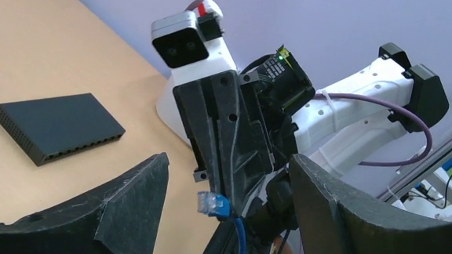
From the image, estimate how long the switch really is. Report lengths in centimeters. 15.7 cm.
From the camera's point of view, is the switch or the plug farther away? The switch.
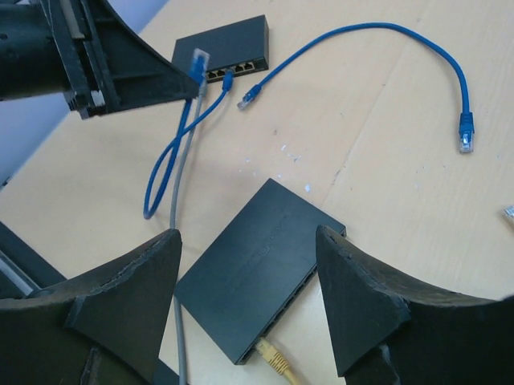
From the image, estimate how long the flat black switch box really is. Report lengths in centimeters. 15.6 cm.
